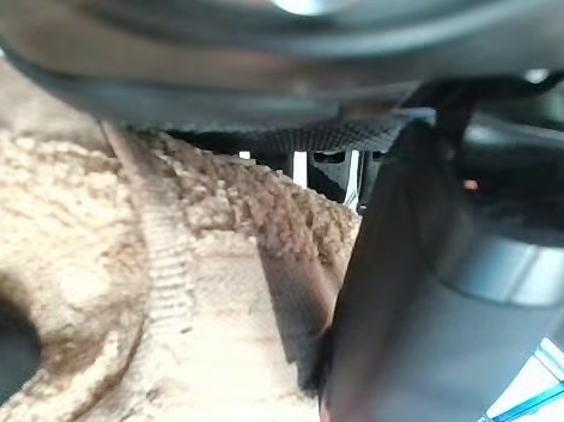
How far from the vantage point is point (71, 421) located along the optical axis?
0.268 ft

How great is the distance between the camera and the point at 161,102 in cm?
6.4

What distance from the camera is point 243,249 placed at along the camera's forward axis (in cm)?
8.3

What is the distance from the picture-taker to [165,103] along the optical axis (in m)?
0.064

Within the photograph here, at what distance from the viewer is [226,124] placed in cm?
7.2

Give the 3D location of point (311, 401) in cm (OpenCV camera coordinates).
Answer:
(0.8, 4.8, 8.7)

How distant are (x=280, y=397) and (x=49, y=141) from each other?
7.7 centimetres

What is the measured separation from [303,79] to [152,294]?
0.055m

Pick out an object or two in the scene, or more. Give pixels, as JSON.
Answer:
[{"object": "cloth", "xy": [66, 222]}]

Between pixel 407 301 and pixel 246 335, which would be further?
pixel 246 335

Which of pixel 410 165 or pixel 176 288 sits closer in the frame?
pixel 410 165

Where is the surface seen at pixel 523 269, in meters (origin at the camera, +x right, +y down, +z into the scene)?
(0.034, 0.008, 0.049)

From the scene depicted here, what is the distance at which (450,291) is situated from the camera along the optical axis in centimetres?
5.5

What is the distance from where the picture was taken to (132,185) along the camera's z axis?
0.079 meters

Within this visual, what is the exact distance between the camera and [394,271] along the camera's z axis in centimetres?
6.3

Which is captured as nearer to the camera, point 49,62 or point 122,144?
point 49,62

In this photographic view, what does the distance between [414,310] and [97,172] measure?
6.9cm

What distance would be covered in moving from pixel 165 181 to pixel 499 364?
74mm
